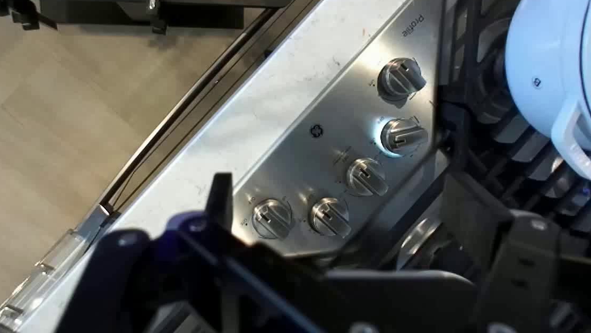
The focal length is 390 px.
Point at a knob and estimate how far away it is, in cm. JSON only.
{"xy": [330, 224], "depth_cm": 43.8}
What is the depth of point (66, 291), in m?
0.433
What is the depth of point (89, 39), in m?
1.270
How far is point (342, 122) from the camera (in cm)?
45.4
